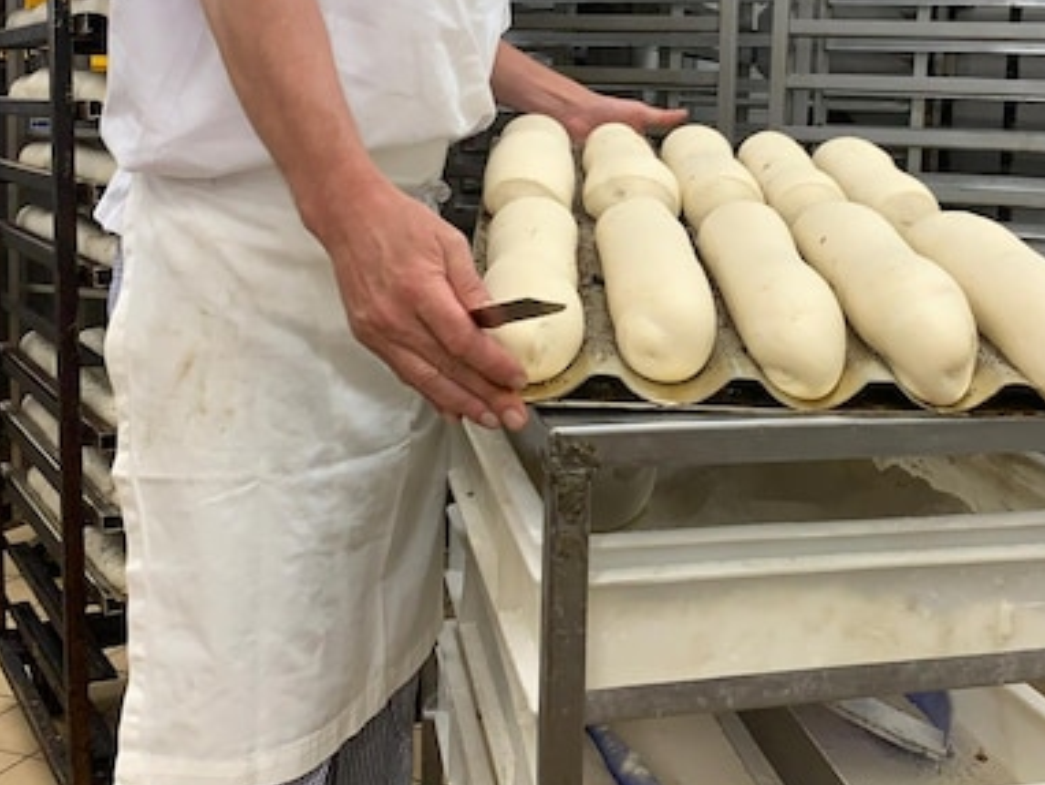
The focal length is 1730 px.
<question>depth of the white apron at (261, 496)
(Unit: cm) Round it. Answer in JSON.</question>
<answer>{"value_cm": 151}</answer>
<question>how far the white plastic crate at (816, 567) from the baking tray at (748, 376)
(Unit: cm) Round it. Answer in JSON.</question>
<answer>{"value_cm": 16}</answer>
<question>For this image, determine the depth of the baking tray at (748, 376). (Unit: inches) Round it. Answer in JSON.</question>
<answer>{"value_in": 51}</answer>
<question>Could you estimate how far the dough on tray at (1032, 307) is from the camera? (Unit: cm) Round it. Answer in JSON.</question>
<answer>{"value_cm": 132}</answer>
